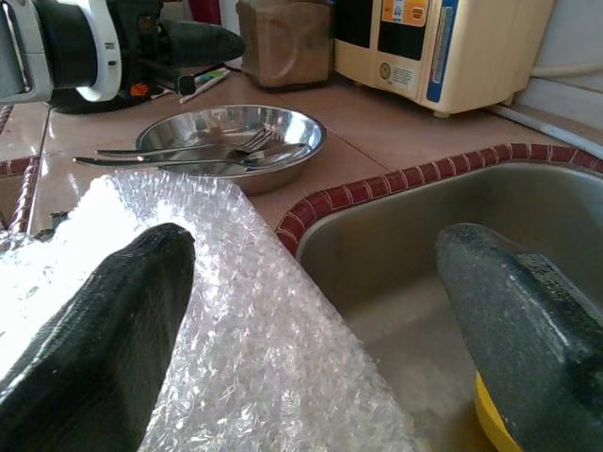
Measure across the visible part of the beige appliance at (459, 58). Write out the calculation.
Physical size: about 24.1 cm
Edges: (334, 58), (534, 58)
Size in the image = 534 - 334 = 200 px
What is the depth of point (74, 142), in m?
0.401
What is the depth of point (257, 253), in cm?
19.1
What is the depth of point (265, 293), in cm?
16.6
